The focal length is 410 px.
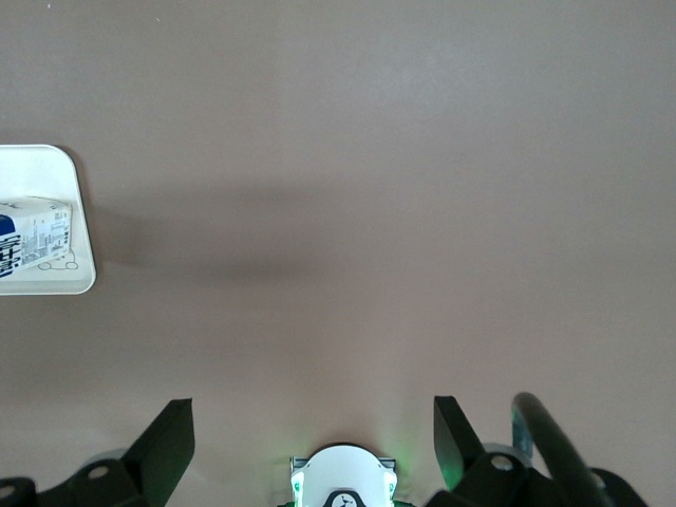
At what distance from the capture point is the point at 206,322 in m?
0.644

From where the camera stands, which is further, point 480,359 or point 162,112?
point 480,359

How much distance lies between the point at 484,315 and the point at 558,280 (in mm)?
122

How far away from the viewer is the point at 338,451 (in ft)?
2.304

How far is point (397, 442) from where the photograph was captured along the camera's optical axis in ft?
2.342

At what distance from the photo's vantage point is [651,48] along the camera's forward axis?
523mm

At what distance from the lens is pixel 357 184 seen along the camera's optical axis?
22.75 inches

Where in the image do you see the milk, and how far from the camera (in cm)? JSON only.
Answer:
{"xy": [33, 238], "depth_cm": 50.8}

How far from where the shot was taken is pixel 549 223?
1.948 feet

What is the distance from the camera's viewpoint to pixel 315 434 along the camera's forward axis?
70.9 cm

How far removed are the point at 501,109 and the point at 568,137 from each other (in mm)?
104

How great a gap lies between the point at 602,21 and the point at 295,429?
751mm

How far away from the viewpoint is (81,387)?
681mm

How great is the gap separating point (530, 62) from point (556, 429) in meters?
0.541

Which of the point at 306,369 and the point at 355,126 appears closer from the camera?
the point at 355,126

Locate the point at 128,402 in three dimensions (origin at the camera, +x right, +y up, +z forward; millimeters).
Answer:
(-361, -252, 690)

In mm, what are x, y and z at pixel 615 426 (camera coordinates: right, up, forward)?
(476, -297, 702)

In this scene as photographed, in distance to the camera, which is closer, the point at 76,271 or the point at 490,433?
the point at 76,271
